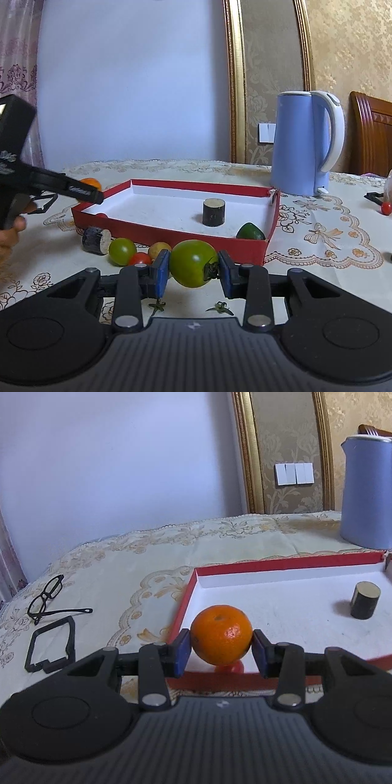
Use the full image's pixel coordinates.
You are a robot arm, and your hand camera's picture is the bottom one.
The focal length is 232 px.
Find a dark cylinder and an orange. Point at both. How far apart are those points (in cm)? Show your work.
Dark cylinder: at (365, 600), depth ≈ 22.8 cm
Orange: at (222, 635), depth ≈ 13.2 cm
Difference across the image ≈ 16.4 cm
Depth difference = 22.8 - 13.2 = 9.6 cm
Total distance = sqrt(difference across the image^2 + depth difference^2) = sqrt(16.4^2 + 9.6^2) = 19.0 cm
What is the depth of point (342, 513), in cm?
44.8
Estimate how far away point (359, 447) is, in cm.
33.4
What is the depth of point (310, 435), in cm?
78.3
